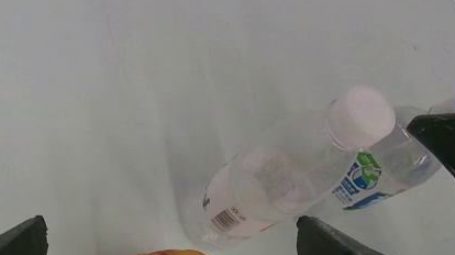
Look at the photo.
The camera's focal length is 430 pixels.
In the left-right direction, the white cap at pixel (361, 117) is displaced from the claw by 4.1 inches right.
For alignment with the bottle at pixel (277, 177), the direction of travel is right.
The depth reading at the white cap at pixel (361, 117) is 9.3 inches.
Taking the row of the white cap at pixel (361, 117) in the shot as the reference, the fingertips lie below it.
